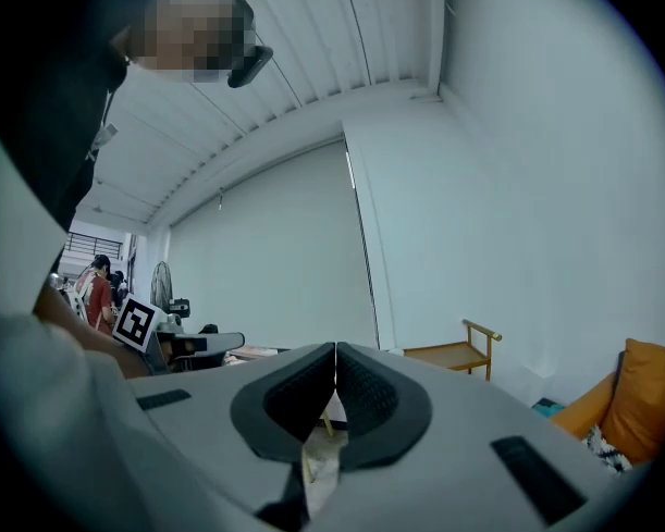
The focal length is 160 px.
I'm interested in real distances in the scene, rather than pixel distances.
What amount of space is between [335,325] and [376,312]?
1.255ft

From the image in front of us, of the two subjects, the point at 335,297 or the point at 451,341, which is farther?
the point at 335,297

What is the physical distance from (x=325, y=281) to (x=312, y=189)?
2.692ft

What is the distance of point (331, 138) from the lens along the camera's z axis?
4.536 ft

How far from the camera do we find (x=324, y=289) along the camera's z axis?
126.9 centimetres

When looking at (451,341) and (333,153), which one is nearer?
(451,341)

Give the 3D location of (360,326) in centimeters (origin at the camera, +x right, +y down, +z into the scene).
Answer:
(20.6, 45.0, 115.9)

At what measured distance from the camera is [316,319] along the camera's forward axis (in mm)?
1266

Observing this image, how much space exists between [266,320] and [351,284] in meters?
0.85

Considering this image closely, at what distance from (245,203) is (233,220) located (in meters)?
0.23

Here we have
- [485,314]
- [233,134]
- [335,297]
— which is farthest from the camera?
[233,134]

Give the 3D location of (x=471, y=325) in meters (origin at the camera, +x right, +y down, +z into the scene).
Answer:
(0.726, 0.315, 0.673)

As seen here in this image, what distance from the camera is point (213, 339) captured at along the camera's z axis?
193mm

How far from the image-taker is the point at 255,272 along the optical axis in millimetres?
1500

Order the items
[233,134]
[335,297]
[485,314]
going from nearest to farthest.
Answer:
1. [485,314]
2. [335,297]
3. [233,134]

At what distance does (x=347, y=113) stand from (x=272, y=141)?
2.538ft

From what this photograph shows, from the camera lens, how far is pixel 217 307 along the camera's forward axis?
65.09 inches

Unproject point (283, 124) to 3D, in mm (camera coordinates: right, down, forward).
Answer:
(-489, -1381, 1288)

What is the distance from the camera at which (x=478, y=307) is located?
773 millimetres

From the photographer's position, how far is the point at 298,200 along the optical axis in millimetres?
1429

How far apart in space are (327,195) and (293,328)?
116.3 cm

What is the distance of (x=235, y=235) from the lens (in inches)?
64.61

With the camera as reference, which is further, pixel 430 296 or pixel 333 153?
pixel 333 153
